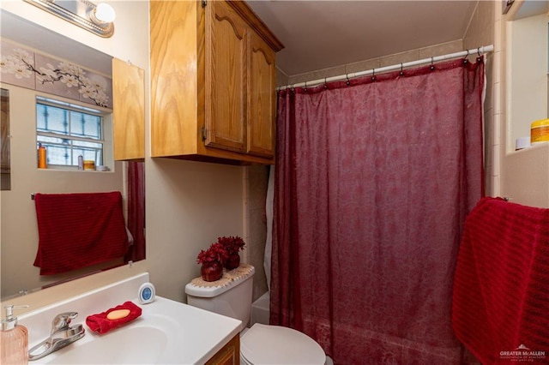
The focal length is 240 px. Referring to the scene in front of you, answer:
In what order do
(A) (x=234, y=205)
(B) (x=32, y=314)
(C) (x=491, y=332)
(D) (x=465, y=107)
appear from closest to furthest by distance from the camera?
1. (B) (x=32, y=314)
2. (C) (x=491, y=332)
3. (D) (x=465, y=107)
4. (A) (x=234, y=205)

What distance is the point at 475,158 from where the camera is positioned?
128cm

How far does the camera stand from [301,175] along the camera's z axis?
169 centimetres

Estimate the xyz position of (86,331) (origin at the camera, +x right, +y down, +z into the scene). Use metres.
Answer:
(-0.65, 0.51, 0.82)

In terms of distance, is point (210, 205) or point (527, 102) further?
point (210, 205)

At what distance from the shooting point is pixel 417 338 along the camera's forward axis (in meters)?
1.42

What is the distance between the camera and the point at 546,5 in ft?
2.96

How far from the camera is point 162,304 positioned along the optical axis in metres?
1.01

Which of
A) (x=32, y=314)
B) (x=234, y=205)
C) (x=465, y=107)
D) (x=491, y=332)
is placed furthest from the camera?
(x=234, y=205)

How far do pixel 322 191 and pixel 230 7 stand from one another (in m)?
1.17

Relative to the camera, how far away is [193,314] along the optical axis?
0.92m

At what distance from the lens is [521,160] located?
3.05ft

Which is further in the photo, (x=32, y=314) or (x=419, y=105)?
(x=419, y=105)

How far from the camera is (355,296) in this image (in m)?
1.56

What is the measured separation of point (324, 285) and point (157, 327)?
1.12 metres

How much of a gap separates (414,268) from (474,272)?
35 cm

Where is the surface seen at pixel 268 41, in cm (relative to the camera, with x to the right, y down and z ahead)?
(-3, -88, 149)

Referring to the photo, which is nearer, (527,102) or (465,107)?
(527,102)

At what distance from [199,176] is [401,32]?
1.72 metres

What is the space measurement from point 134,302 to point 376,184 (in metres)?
1.42

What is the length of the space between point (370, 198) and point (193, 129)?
1125 mm

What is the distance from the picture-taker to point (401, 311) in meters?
1.46

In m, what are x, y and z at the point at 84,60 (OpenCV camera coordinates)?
(-0.72, -0.46, 0.90)
